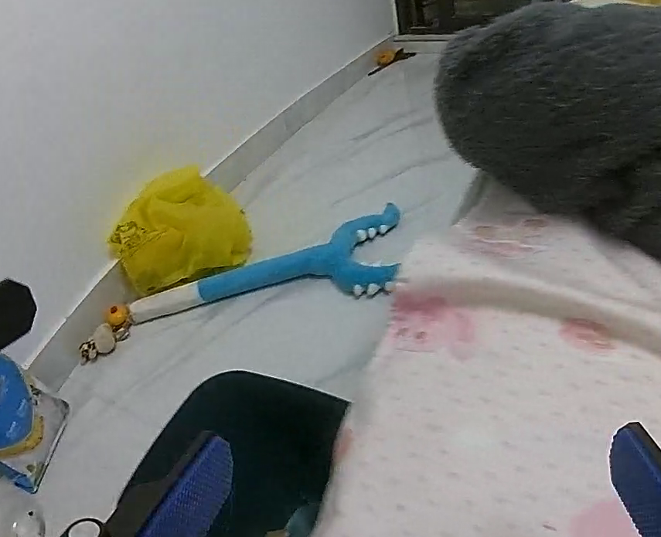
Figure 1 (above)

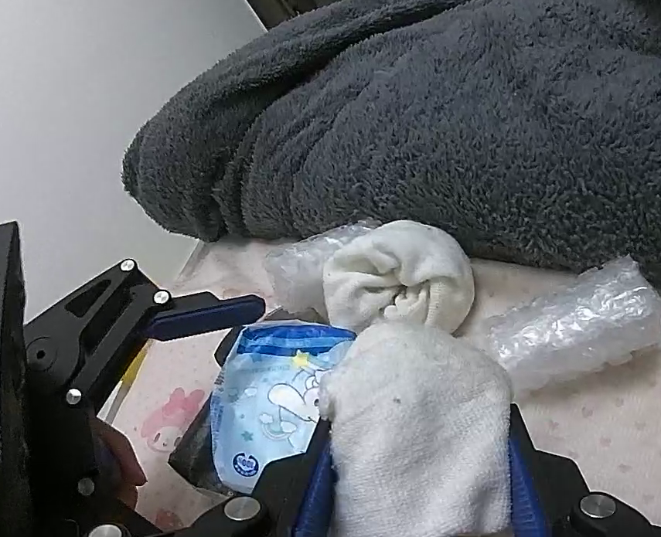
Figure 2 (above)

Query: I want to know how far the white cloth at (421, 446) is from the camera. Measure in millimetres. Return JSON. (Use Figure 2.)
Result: {"estimate_mm": 92}
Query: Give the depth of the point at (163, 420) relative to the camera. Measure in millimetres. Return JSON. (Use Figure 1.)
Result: {"estimate_mm": 792}
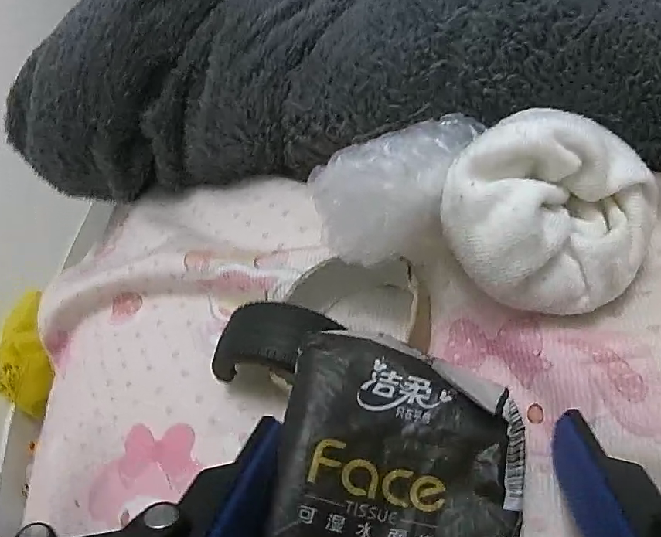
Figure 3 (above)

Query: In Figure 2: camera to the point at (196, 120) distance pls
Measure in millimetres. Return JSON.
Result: {"estimate_mm": 359}
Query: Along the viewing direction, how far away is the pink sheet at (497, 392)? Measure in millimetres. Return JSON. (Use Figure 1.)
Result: {"estimate_mm": 200}
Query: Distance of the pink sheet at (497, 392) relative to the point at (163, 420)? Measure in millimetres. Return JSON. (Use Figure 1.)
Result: {"estimate_mm": 736}
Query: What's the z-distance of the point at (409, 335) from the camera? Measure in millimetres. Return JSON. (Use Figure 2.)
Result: {"estimate_mm": 113}
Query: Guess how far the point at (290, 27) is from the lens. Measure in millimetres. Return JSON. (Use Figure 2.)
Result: {"estimate_mm": 401}
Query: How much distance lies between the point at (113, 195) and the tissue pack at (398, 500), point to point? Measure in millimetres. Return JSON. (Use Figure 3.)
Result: {"estimate_mm": 282}
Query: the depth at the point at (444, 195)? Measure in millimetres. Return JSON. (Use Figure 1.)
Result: {"estimate_mm": 1104}
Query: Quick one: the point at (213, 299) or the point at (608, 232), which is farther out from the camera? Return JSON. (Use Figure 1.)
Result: {"estimate": "point at (213, 299)"}
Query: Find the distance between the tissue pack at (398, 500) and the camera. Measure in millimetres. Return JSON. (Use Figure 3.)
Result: {"estimate_mm": 87}
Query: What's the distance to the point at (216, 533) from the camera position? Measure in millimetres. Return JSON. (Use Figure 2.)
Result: {"estimate_mm": 67}
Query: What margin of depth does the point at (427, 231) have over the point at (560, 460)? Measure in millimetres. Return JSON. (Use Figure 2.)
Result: {"estimate_mm": 133}
